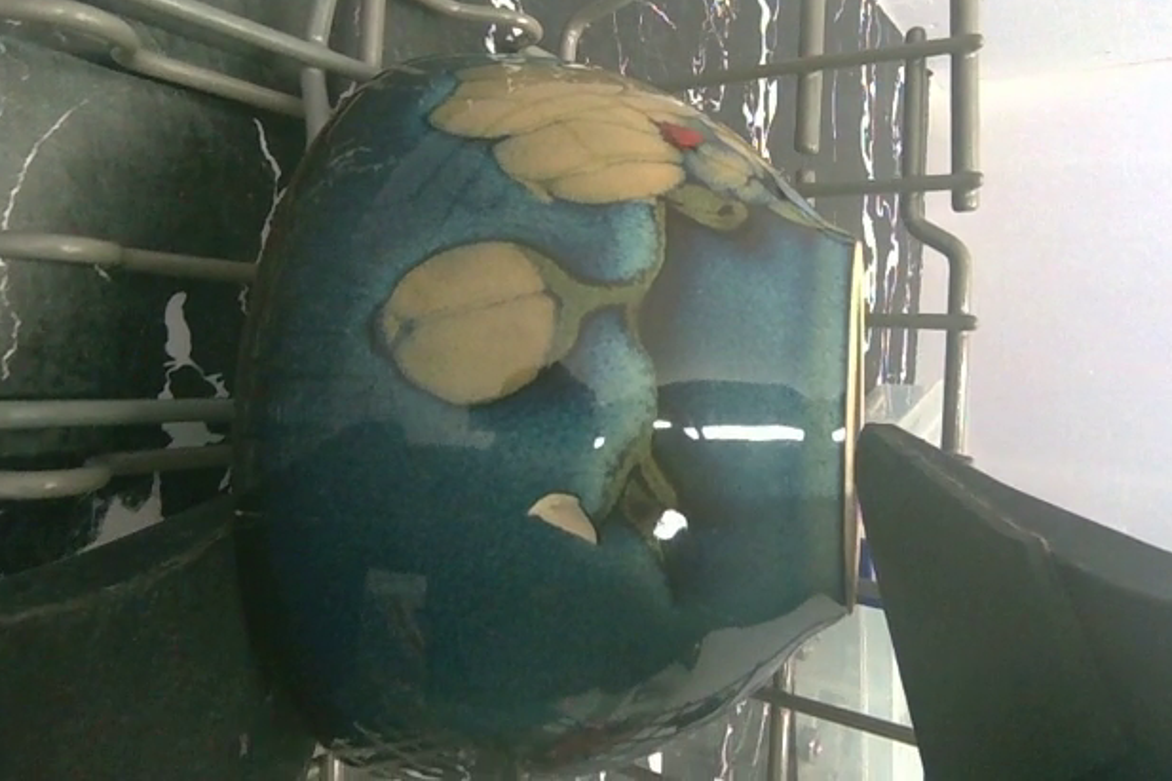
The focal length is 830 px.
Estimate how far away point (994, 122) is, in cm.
51.5
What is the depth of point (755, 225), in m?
0.098
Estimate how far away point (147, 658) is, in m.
0.073
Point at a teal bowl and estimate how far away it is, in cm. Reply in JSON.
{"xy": [548, 396], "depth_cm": 8.5}
